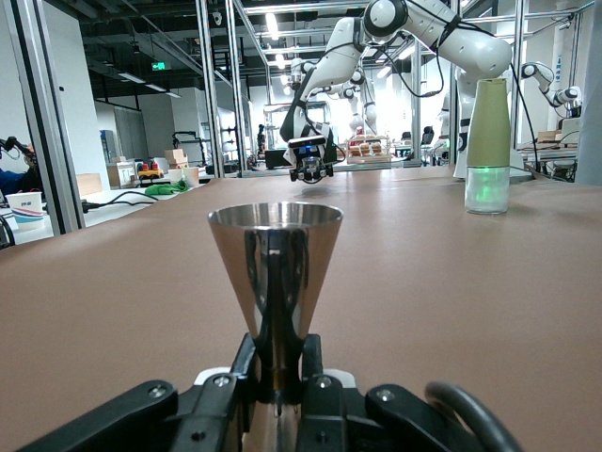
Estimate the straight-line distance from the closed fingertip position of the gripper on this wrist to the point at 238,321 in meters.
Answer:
0.149

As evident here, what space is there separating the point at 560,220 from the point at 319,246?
23.32 inches

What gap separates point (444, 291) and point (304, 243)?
0.857 feet

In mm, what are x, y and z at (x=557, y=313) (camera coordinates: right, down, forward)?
(198, 65, 282)

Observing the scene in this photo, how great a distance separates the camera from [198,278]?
16.37 inches

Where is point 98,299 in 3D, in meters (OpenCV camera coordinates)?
(-0.211, 0.072, 0.371)

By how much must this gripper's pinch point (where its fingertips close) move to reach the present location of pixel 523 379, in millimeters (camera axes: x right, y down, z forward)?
(138, 24, 45)

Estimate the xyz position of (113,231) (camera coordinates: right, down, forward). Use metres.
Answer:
(-0.382, 0.002, 0.727)

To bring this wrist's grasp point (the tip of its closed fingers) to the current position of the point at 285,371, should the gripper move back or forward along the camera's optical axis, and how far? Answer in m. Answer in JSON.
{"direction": "back", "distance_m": 0.028}

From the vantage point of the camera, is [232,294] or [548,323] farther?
[232,294]

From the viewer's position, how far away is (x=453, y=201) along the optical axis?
2.588ft

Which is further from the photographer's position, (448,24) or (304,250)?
(448,24)

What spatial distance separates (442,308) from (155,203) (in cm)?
99.8

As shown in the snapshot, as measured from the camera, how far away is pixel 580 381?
0.204 metres

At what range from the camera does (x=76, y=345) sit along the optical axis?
282mm

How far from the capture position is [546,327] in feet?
0.862

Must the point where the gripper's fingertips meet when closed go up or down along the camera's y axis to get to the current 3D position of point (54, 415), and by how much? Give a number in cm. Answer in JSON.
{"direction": "down", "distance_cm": 4.3}

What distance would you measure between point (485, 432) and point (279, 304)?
0.222 ft

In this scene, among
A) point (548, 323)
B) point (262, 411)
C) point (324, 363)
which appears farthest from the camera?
point (548, 323)

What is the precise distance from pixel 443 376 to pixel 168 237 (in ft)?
1.717

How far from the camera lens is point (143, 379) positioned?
23.3 cm

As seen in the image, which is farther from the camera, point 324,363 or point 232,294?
point 232,294

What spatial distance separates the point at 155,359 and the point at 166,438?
0.166 meters

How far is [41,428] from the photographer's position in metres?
0.196

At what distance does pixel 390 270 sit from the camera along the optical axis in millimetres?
400

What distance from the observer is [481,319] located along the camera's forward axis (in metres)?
0.280

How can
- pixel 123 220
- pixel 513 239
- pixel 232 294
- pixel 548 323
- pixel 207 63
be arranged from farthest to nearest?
1. pixel 207 63
2. pixel 123 220
3. pixel 513 239
4. pixel 232 294
5. pixel 548 323
